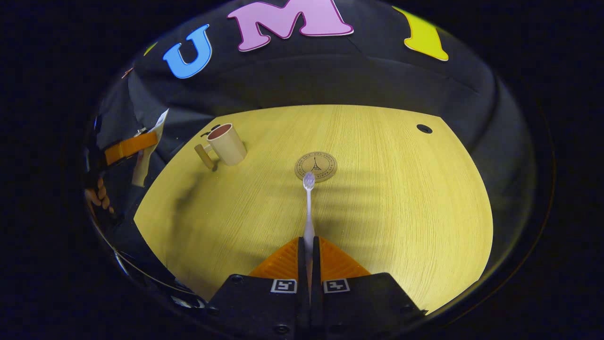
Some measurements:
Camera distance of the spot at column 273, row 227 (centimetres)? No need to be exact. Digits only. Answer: 25
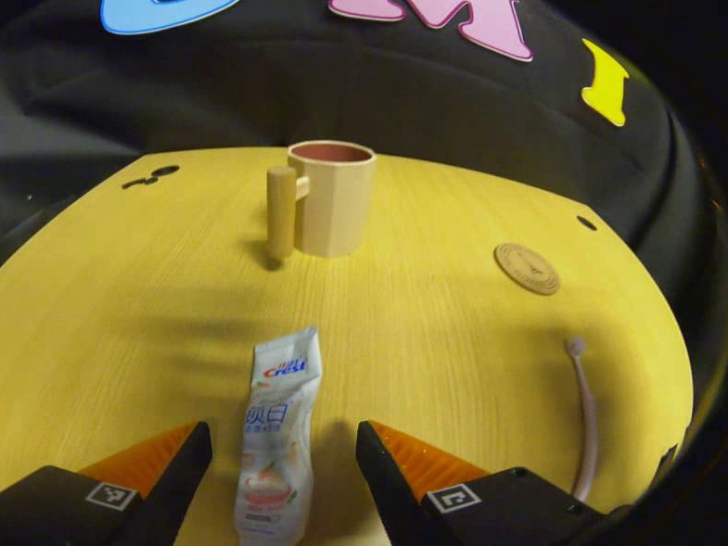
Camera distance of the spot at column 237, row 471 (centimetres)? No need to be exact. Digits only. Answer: 12
